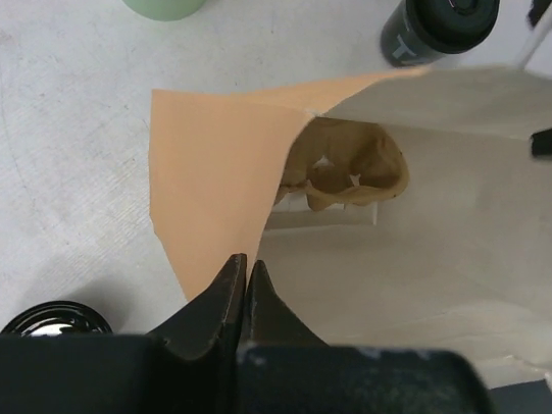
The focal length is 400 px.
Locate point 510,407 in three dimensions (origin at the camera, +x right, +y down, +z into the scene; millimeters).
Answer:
(281, 240, 478)

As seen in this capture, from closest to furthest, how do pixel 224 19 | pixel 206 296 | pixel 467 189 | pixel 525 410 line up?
1. pixel 206 296
2. pixel 467 189
3. pixel 224 19
4. pixel 525 410

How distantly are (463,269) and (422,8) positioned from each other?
0.764 feet

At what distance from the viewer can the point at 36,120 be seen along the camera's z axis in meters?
0.39

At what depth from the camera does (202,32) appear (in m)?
0.42

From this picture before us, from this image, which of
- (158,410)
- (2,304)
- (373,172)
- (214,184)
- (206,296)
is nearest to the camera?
(158,410)

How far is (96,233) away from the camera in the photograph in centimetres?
39.4

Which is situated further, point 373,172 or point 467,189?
point 373,172

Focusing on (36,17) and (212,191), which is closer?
(212,191)

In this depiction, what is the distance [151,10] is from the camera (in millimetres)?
396

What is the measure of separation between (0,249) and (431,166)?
396 mm

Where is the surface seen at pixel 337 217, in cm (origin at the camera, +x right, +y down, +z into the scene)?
(5.5, 1.0, 36.8)

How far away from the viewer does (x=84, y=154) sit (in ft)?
1.29

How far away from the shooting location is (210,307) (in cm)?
9.3

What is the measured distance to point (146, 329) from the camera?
15.76 inches

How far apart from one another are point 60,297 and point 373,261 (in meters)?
0.30

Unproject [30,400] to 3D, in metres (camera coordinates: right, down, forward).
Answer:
(-0.019, 0.015, 0.029)

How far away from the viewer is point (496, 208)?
27.4 cm

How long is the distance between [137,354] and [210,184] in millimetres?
143

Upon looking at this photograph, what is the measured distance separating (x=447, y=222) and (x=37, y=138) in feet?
1.25

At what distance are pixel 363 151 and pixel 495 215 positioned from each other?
0.351 ft

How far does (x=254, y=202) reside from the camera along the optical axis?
133 mm

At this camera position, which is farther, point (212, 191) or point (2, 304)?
point (2, 304)
